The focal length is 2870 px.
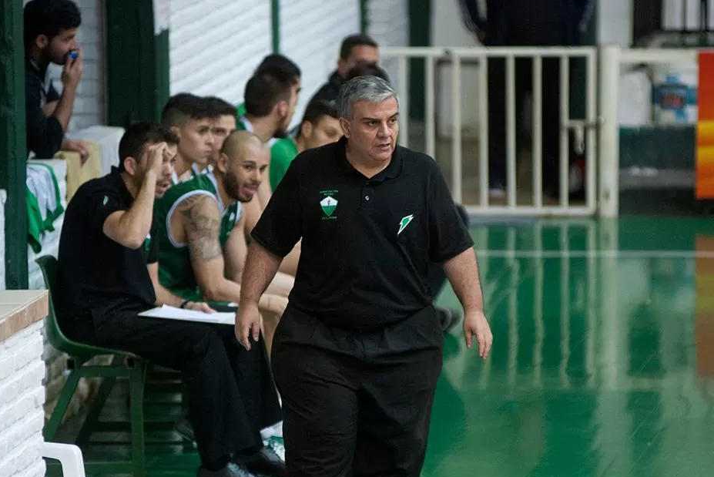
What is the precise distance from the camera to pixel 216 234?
12.6 metres

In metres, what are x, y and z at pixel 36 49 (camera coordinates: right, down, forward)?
(-1.60, -0.94, 14.35)

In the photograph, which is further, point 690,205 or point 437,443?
point 690,205

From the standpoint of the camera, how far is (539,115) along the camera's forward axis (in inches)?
1040

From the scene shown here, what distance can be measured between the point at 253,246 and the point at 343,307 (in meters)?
0.54

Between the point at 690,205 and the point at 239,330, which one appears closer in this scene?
the point at 239,330

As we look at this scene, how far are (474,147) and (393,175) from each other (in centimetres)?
2487

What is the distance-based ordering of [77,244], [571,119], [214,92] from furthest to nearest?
[571,119]
[214,92]
[77,244]

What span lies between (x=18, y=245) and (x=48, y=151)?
1710mm

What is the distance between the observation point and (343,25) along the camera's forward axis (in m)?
30.5

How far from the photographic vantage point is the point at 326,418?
926 centimetres

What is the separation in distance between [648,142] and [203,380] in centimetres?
1532

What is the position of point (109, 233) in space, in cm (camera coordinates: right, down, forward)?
(-99, -2, 1156)

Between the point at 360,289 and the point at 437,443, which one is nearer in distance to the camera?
the point at 360,289

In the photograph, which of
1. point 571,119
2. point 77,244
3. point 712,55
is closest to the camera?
point 77,244

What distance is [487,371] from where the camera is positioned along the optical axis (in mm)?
15556

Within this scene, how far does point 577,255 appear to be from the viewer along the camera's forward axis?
2238cm

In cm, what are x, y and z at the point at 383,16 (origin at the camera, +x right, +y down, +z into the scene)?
(30, -256, 3312)

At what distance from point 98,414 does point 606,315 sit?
5813 millimetres

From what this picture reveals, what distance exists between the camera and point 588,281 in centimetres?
2031

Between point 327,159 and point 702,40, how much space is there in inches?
843

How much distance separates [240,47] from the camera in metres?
22.5

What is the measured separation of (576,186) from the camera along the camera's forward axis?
27.3 m
